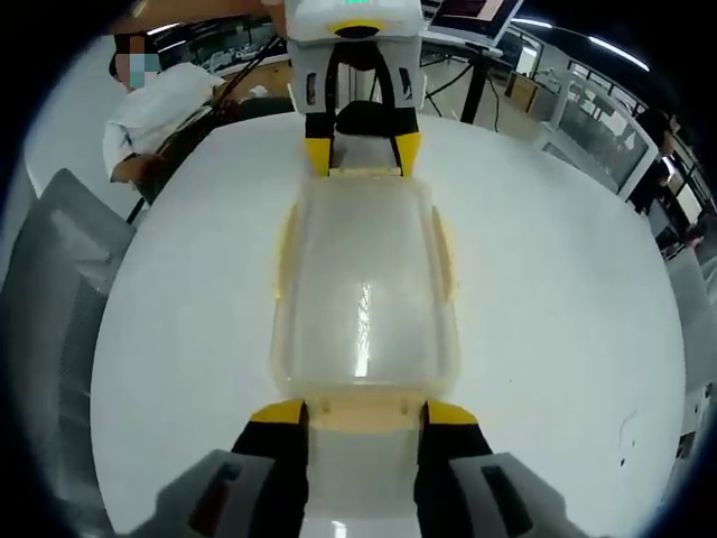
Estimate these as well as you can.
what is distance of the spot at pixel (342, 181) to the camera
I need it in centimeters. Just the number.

19.7

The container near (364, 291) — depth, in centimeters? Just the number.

15.8

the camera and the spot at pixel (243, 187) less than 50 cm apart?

Yep.

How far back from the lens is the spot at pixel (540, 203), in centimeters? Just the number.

21.4

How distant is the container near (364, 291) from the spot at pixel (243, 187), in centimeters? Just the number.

17.0

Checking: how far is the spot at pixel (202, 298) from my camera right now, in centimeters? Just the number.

15.2

